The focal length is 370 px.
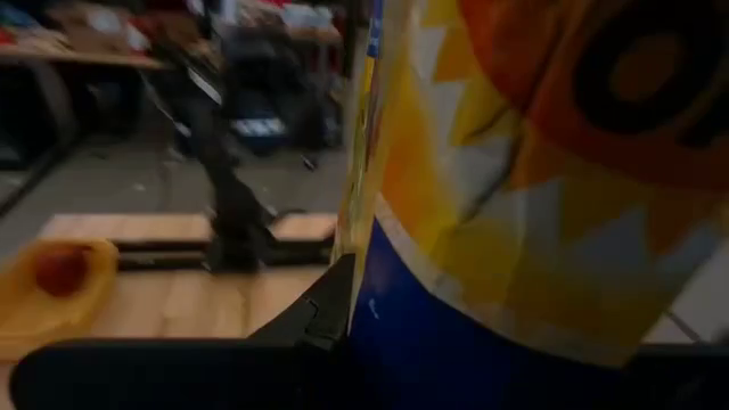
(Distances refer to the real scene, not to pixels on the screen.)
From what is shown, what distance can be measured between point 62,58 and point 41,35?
1.497 feet

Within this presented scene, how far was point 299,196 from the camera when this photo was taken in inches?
106.11

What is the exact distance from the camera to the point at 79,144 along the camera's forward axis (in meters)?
2.837

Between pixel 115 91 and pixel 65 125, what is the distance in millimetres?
510

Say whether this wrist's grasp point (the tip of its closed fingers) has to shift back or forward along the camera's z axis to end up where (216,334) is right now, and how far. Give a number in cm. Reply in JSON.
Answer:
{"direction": "forward", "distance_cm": 52.9}

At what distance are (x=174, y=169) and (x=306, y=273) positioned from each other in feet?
7.782

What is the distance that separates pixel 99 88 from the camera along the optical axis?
115.30 inches

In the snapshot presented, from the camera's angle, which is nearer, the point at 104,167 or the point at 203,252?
the point at 203,252

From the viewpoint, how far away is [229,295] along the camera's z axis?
0.711 metres

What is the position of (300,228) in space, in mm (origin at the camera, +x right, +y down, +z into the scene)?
(-164, 49, 905)

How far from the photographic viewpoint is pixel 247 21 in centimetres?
242.0

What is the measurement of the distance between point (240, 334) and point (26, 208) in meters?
2.342

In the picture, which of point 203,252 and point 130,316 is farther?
point 203,252

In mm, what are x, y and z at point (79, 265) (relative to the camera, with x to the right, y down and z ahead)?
(-513, 103, 650)

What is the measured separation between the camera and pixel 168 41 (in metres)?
2.482

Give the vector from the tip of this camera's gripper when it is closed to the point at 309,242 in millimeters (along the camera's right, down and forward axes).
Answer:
(-139, 56, 718)

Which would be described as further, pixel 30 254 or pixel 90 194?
pixel 90 194

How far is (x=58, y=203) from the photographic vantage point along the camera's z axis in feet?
7.301

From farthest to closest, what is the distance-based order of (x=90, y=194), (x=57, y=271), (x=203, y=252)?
(x=90, y=194) → (x=203, y=252) → (x=57, y=271)

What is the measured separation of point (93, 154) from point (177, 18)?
120.2cm

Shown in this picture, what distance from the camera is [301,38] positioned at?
238.9 cm

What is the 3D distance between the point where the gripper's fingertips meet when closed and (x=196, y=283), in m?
0.720

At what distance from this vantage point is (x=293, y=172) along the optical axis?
2990 millimetres

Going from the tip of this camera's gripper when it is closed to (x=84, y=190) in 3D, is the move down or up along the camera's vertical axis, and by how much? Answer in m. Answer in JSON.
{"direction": "up", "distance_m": 0.133}

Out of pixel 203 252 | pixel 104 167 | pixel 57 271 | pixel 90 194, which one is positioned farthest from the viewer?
pixel 104 167

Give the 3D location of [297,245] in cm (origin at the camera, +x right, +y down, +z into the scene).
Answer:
(-15.5, 8.3, 82.9)

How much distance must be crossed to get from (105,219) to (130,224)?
0.063m
